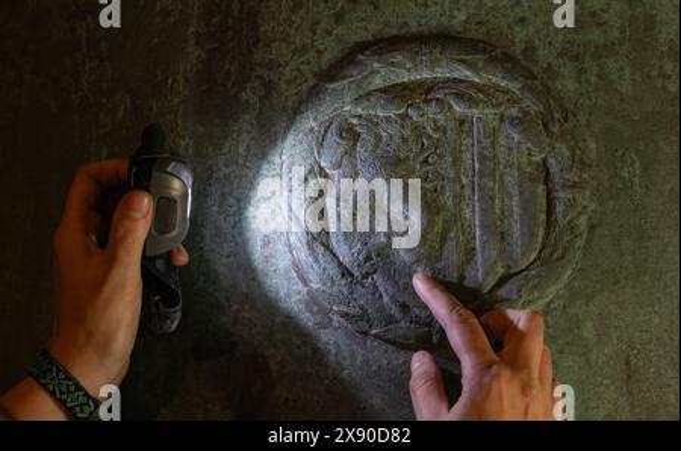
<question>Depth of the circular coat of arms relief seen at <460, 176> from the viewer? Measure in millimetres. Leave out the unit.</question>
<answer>825</answer>
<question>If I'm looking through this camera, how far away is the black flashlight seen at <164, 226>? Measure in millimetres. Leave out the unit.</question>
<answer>785</answer>
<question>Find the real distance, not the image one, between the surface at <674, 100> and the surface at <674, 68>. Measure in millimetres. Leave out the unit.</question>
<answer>25</answer>
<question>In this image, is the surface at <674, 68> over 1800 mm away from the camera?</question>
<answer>no</answer>
